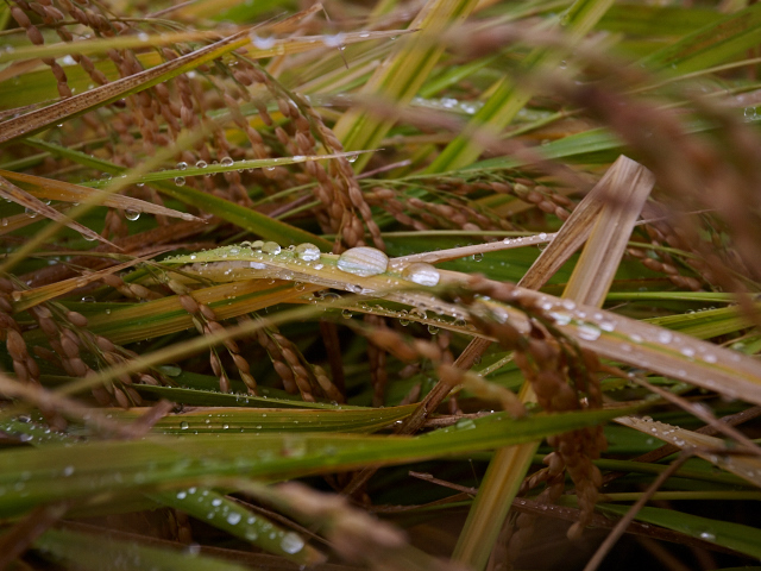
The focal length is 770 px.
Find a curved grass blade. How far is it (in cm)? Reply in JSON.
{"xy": [276, 418], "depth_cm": 12.2}
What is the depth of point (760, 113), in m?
0.154
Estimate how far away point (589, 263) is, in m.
0.121
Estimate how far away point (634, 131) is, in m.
0.071
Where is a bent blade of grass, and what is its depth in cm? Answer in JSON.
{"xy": [596, 263], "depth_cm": 12.0}
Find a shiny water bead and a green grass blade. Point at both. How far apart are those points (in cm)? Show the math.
Shiny water bead: at (363, 262), depth: about 12.5 cm
Green grass blade: at (239, 522), depth: about 10.6 cm
Offset across the image: about 4.0 cm
Depth offset = 12.5 - 10.6 = 1.9 cm
Distance = sqrt(offset across the image^2 + depth offset^2) = sqrt(4.0^2 + 1.9^2) = 4.4 cm
